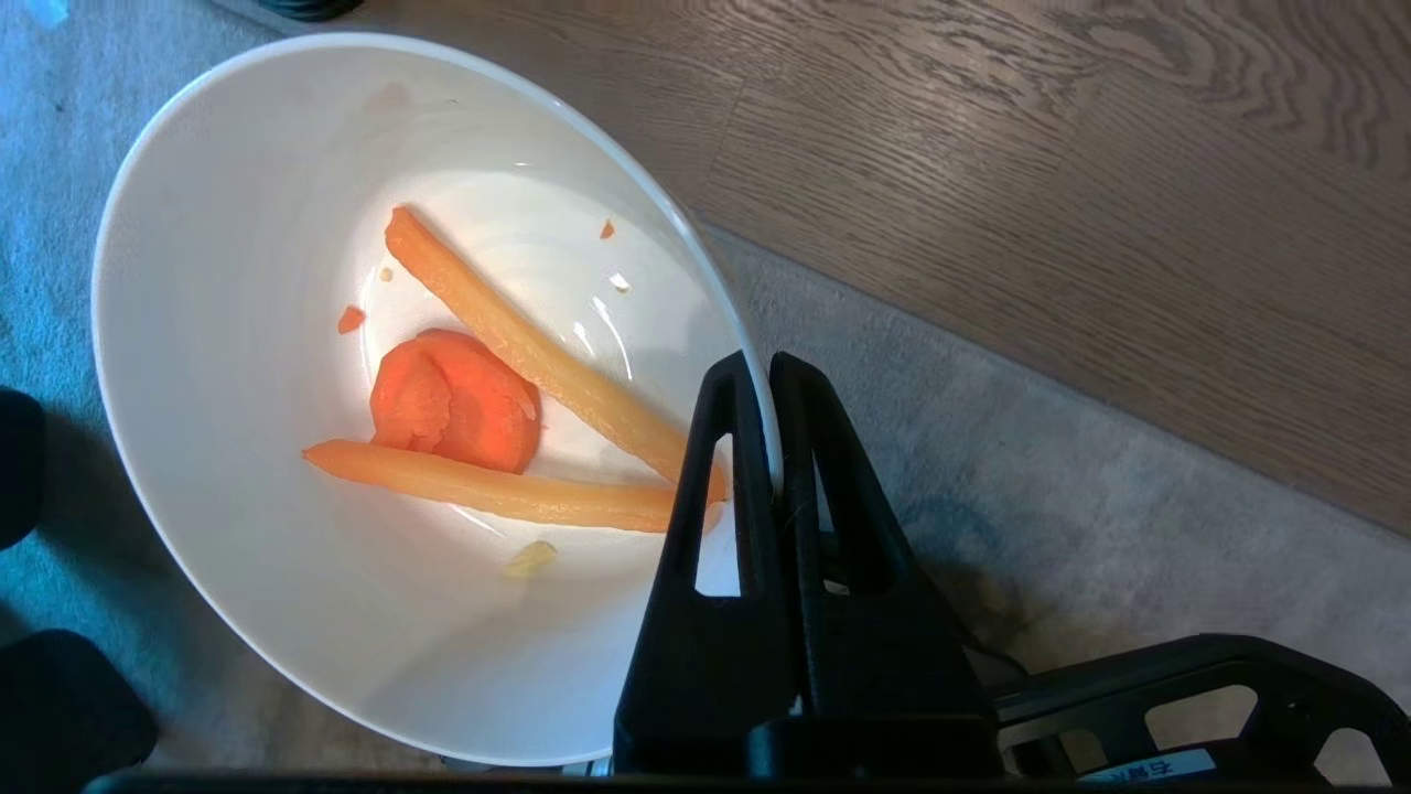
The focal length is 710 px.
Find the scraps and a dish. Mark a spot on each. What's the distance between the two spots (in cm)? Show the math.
Scraps: at (455, 403), depth ≈ 14.6 cm
Dish: at (275, 518), depth ≈ 14.2 cm
Gap across the image ≈ 4.2 cm
Depth gap = 14.6 - 14.2 = 0.4 cm
Total distance = √(gap across the image² + depth gap²) = √(4.2² + 0.4²) = 4.2 cm
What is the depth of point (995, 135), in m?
0.661
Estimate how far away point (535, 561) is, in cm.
15.9
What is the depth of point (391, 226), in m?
0.140
